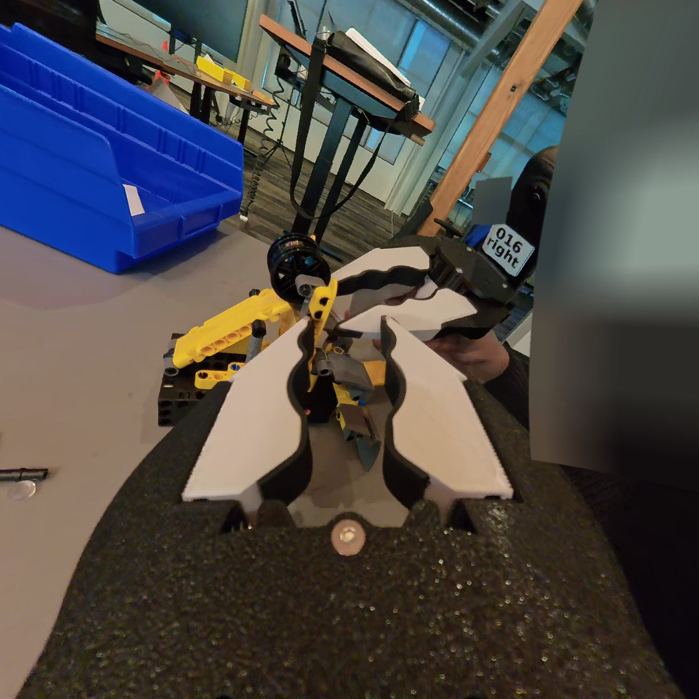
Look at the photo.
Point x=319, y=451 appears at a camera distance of 20 cm.
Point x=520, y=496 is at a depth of 6 cm.
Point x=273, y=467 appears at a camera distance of 7 cm.
